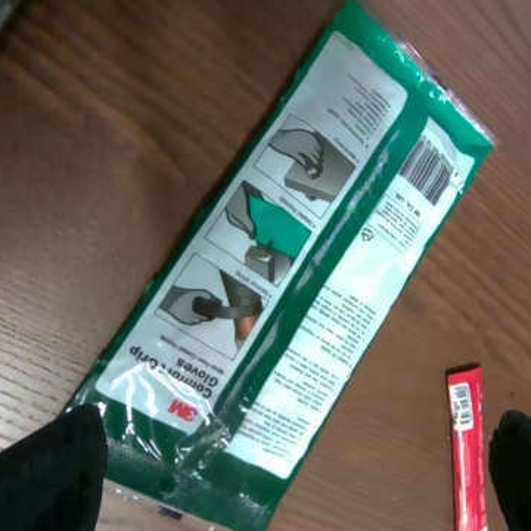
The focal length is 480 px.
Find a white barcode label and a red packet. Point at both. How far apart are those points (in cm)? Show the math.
White barcode label: pixel (463, 418), depth ≈ 34.3 cm
Red packet: pixel (463, 381), depth ≈ 34.3 cm
Difference across the image ≈ 2.7 cm
Depth difference = 34.3 - 34.3 = 0.0 cm
Total distance = sqrt(difference across the image^2 + depth difference^2) = sqrt(2.7^2 + 0.0^2) = 2.7 cm
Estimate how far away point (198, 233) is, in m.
0.26
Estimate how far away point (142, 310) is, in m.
0.25
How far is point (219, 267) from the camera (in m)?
0.26
